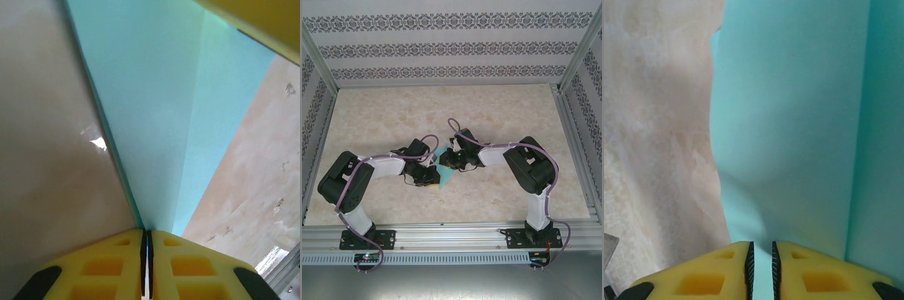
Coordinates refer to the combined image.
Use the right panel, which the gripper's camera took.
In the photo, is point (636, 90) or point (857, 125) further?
point (636, 90)

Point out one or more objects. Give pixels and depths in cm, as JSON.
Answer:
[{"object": "paper", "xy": [818, 122], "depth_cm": 7.4}]

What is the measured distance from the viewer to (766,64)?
0.271 feet

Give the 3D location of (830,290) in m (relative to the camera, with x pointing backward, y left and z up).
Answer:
(-0.070, -0.020, -0.037)

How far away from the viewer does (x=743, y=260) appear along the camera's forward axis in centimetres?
7.4

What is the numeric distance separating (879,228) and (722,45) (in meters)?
0.076

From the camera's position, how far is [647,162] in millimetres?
180

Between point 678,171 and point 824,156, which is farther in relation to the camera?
point 678,171

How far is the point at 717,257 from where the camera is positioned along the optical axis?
0.078 m

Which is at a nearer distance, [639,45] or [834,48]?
[834,48]

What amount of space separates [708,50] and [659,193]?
106 millimetres

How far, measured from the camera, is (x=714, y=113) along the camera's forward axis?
106 millimetres

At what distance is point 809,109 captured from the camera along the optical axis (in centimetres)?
7.5

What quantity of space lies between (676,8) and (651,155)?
9.1 centimetres

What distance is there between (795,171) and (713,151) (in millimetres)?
41

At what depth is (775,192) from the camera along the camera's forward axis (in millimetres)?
91

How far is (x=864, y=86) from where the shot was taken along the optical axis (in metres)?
0.063

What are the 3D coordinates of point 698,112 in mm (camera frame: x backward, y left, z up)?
(-119, 24, 16)
